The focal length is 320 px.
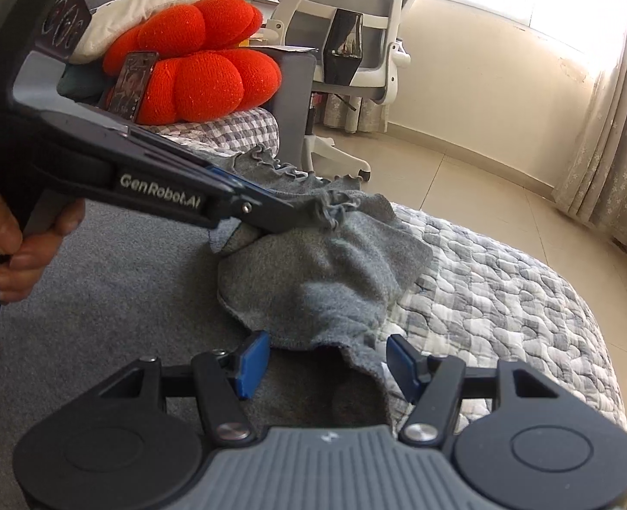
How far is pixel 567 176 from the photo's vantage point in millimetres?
1447

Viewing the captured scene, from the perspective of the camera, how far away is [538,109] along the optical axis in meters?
1.506

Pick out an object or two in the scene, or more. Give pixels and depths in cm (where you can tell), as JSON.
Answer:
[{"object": "quilted bed", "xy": [498, 286], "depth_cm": 23.9}, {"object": "frilled cuff", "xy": [338, 210]}]

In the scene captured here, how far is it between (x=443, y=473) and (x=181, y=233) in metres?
0.237

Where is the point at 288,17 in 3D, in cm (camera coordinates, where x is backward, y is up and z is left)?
(-80.4, 74.0, 8.5)

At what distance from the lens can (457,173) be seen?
5.530 ft

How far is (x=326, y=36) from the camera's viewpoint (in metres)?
0.826

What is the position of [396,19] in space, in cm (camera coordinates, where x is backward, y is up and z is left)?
(-85.3, 80.3, -27.1)

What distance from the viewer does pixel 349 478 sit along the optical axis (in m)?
0.043

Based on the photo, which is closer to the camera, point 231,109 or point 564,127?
point 231,109

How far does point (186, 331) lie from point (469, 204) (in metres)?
1.478

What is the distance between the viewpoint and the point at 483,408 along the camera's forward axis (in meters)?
0.146

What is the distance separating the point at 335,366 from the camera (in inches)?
5.51

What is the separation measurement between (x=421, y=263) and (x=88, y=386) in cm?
23.1

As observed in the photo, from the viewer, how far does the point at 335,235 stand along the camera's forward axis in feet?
0.626

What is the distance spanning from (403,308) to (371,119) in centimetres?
192.7

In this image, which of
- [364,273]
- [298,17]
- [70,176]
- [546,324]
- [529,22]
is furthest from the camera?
[529,22]

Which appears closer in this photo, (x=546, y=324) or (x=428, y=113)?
(x=546, y=324)
